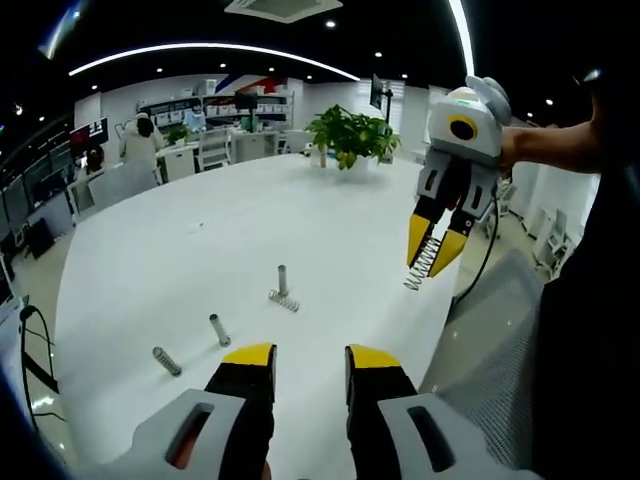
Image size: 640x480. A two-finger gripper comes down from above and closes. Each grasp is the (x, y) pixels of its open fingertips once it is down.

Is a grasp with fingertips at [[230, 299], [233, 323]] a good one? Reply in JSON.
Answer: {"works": false, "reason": "finger_hits_object"}

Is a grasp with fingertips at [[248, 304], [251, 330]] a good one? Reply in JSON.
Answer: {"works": false, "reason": "misses"}

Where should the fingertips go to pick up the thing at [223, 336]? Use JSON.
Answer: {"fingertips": [[211, 337], [228, 325]]}

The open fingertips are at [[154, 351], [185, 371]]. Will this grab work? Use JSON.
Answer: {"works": true}

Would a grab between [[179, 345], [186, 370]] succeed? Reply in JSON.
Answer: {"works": false, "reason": "slips"}

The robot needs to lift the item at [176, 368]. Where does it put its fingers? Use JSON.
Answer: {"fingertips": [[161, 375], [174, 350]]}

